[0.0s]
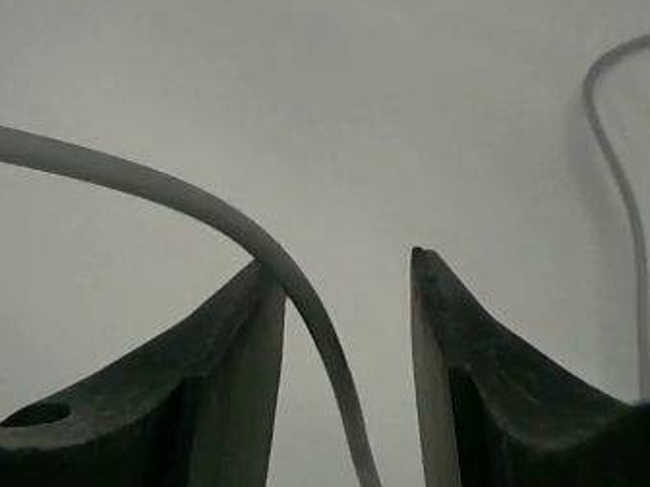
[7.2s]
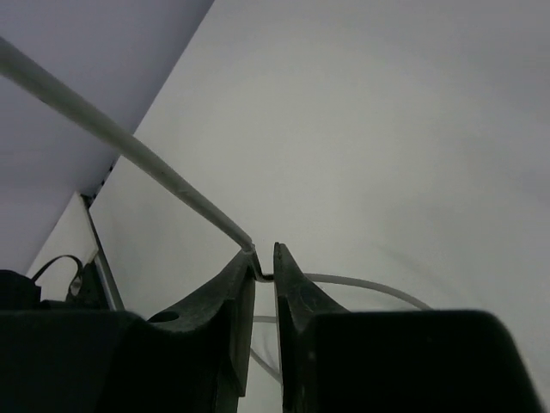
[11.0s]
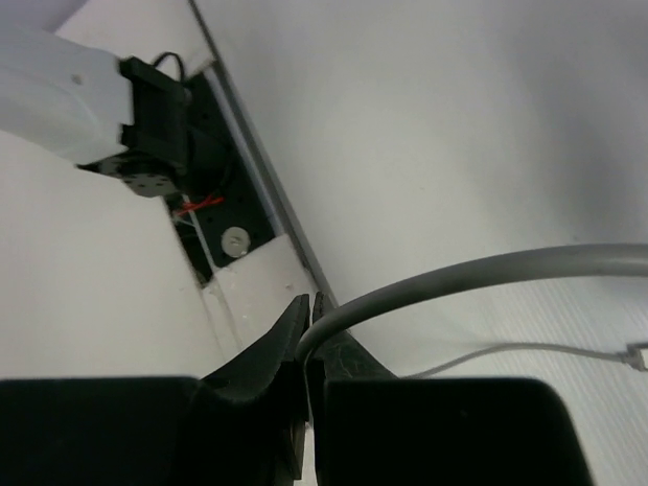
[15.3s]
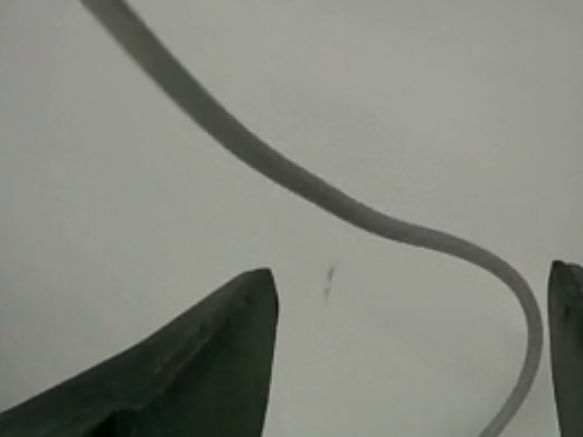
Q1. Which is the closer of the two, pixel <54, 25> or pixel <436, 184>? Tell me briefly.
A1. Pixel <436, 184>, I think.

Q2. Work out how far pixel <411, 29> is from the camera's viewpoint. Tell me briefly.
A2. Around 32.6 centimetres.

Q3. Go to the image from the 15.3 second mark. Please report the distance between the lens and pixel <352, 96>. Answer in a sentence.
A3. It's 34.0 centimetres away.

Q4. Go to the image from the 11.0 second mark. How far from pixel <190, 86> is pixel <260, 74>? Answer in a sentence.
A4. I get 8.1 centimetres.

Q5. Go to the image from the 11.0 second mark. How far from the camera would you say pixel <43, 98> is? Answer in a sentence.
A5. I'd estimate 22.9 centimetres.

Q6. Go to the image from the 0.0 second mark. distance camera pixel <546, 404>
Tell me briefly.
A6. About 7.8 centimetres.

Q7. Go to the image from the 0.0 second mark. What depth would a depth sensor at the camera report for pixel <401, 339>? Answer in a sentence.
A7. That's 30.7 centimetres.

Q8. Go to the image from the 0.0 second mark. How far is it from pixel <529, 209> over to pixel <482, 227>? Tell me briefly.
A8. Close to 2.0 centimetres.

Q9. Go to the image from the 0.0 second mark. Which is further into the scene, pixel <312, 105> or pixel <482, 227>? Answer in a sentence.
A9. It would be pixel <312, 105>.

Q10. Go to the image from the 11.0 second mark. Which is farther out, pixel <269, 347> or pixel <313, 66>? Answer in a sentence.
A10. Pixel <313, 66> is farther.

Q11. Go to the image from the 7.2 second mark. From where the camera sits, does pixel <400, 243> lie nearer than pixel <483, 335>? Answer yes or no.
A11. no

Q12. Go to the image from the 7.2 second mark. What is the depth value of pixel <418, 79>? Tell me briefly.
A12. About 25.1 centimetres.

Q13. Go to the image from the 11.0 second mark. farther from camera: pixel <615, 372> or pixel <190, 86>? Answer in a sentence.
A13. That's pixel <190, 86>.

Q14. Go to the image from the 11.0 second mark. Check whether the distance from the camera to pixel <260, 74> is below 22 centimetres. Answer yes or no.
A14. no

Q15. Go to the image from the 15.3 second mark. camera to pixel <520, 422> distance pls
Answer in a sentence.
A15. That's 26.4 centimetres.

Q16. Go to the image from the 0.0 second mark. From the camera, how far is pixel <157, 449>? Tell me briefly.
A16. About 6.9 centimetres from the camera.

